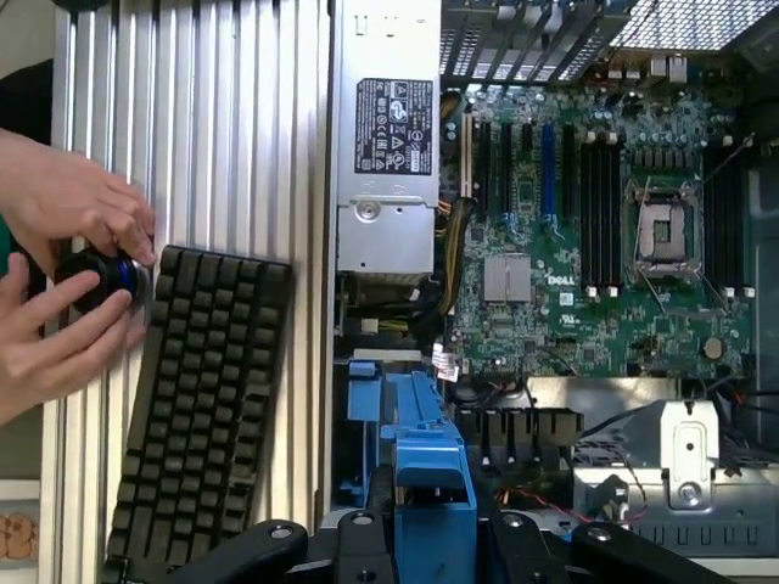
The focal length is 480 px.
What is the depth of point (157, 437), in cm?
43.9
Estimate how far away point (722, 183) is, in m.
0.475
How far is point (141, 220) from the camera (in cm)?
46.1
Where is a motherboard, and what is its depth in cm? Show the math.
Pixel: (606, 268)
Endpoints: (598, 88), (598, 376)
Span in pixels = 376 - 88 = 288 px
Actual span ~ 28.7 cm
Depth = focal length * actual span / span in pixels = 480 * 28.7 / 288 = 47.8 cm
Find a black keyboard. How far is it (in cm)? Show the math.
Pixel: (209, 368)
Endpoints: (133, 413), (264, 436)
Span in pixels = sqrt((264 - 133)**2 + (436 - 413)**2) = 133 px
Actual span ~ 12.2 cm
Depth = focal length * actual span / span in pixels = 480 * 12.2 / 133 = 44.0 cm
